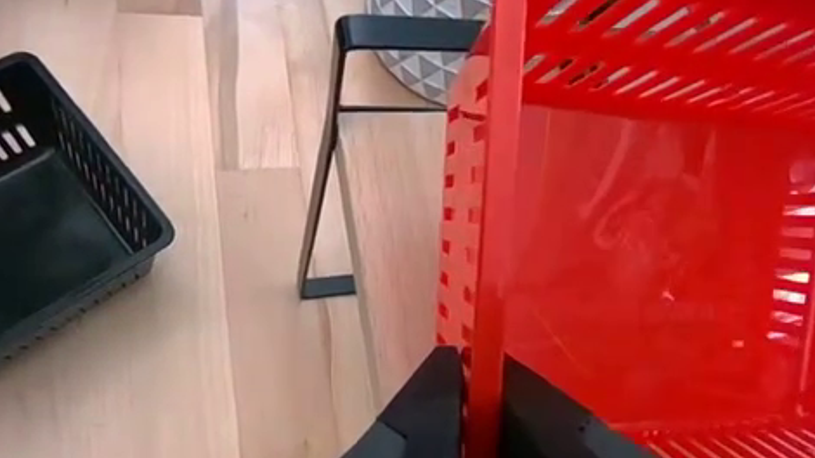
Operator: Is the black basket at (14, 226) at a distance of less than 54 cm from the tips of the gripper fingers? (yes/no)
Robot: Yes
